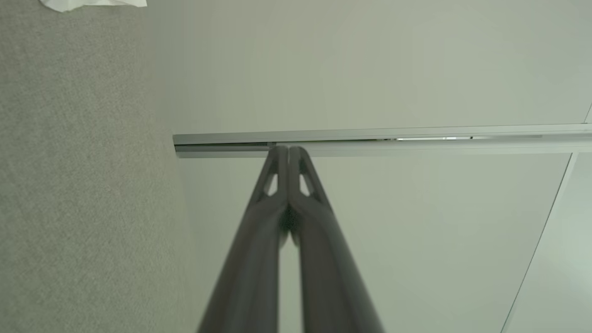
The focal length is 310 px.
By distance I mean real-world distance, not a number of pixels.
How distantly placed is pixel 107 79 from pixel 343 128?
553 millimetres

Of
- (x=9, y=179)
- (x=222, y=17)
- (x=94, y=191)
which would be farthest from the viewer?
(x=222, y=17)

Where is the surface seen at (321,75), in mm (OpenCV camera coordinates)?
(58, -204, 667)

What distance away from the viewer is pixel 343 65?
2.150 ft

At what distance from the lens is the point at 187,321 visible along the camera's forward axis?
0.429 m

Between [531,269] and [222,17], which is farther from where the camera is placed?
[531,269]

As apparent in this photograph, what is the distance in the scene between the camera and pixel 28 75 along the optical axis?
6.74 inches

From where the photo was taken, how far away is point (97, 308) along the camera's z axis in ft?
0.784

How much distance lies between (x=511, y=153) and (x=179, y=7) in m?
0.857

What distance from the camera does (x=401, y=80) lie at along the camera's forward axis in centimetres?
67.1

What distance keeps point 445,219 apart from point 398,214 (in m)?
0.134

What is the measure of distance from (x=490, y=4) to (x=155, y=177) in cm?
70.3

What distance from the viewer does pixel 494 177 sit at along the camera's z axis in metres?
0.800

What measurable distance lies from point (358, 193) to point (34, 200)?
0.722 metres

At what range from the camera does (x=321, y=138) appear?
742mm

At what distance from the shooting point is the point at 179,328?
1.317 ft

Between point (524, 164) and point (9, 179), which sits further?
point (524, 164)

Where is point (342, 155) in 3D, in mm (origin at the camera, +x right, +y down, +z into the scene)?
(117, -28, 768)

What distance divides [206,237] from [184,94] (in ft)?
1.381

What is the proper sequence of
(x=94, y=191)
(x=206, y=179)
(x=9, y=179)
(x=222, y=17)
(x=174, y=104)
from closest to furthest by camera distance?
1. (x=9, y=179)
2. (x=94, y=191)
3. (x=222, y=17)
4. (x=174, y=104)
5. (x=206, y=179)

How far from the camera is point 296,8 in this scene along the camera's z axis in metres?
0.598

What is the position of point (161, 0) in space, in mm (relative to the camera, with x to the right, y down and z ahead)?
(-275, -339, 590)

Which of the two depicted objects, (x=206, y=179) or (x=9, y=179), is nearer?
(x=9, y=179)
